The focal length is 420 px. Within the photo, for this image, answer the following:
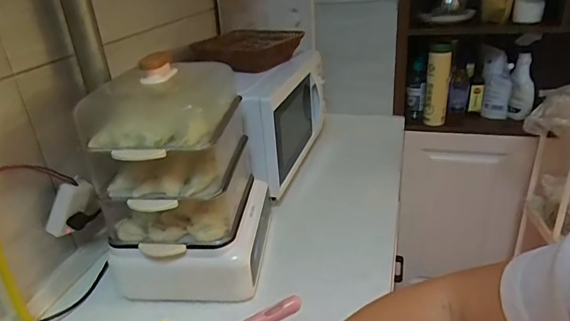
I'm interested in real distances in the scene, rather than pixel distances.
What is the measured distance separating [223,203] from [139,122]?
0.217 m

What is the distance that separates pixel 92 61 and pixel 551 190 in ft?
4.222

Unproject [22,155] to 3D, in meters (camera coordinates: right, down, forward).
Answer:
(-0.454, -0.009, 0.728)

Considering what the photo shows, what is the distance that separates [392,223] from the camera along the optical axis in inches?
62.37

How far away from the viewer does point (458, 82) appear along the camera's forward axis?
4.429 ft

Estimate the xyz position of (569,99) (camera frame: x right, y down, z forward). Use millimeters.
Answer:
(664, -143, 980)

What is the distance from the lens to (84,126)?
62.7 cm

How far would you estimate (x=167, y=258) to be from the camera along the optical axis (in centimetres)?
69.4

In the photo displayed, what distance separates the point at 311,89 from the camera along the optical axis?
1192 millimetres

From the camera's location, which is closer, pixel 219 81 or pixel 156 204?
pixel 156 204

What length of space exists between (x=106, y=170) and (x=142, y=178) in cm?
5.6

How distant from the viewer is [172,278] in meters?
0.723

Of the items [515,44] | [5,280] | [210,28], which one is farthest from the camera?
[210,28]

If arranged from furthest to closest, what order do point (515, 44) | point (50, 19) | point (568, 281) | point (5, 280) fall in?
point (515, 44) → point (50, 19) → point (5, 280) → point (568, 281)

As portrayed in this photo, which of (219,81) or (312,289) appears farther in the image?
(312,289)

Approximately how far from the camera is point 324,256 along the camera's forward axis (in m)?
1.622

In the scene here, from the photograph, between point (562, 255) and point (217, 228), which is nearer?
point (562, 255)

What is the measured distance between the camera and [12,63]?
2.218 ft

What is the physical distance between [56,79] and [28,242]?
0.299 meters

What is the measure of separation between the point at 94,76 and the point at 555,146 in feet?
3.984

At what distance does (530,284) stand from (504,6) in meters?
1.093

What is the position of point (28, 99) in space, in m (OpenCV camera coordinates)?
(-0.437, -0.103, 0.715)

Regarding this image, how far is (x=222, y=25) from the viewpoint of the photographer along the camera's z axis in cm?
148.4
